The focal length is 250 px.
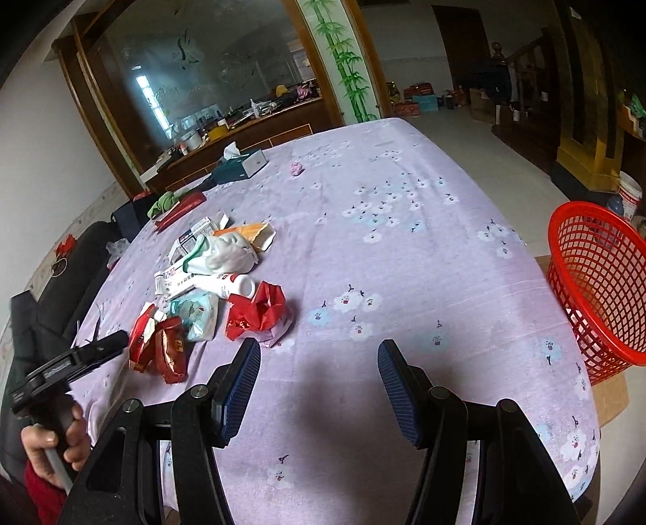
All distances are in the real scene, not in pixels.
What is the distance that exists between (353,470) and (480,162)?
2427 millimetres

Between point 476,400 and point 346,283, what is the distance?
6.26 inches

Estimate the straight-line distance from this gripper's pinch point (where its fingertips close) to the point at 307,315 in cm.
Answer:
10.2

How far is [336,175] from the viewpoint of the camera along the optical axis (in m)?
0.427

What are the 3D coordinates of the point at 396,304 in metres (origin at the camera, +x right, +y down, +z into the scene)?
(0.067, 0.022, 0.205)

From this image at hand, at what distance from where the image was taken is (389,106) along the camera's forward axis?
0.948m

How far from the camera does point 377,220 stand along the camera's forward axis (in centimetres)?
29.5

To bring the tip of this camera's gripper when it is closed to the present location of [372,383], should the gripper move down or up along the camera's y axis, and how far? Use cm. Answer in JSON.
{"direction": "down", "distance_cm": 4.0}

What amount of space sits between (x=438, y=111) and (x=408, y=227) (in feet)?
14.180

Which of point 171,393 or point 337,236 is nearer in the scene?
point 171,393

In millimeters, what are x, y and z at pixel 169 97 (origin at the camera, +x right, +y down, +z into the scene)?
(-974, -1179, 1075)

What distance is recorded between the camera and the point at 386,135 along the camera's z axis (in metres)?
0.524

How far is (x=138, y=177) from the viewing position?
1.346 meters

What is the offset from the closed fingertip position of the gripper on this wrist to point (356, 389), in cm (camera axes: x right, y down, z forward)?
(2.6, 4.5, 3.7)

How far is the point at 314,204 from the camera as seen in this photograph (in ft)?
1.219

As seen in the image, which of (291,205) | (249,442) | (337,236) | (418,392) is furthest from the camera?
(291,205)

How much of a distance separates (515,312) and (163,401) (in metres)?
0.347

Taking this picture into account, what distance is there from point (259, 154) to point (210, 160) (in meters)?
0.733

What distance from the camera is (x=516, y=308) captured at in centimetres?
15.1

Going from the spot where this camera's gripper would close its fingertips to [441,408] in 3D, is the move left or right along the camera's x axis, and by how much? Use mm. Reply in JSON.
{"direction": "right", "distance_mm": 40}

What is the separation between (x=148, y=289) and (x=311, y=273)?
13.34 inches

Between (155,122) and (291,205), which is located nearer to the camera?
(291,205)

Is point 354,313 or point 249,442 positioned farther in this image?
point 354,313

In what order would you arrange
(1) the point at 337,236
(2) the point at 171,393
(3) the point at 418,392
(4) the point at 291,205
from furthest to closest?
(4) the point at 291,205 → (1) the point at 337,236 → (2) the point at 171,393 → (3) the point at 418,392

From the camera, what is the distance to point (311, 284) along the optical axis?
256 mm

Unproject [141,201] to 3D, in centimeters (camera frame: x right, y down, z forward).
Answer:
(-110.1, -47.5, 120.0)

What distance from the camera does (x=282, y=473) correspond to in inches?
5.16
